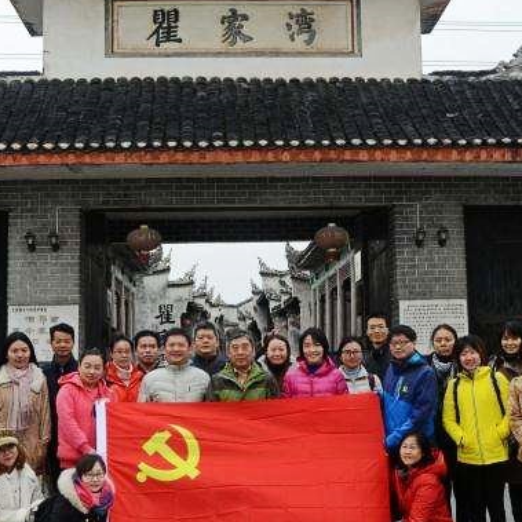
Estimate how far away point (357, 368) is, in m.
6.17
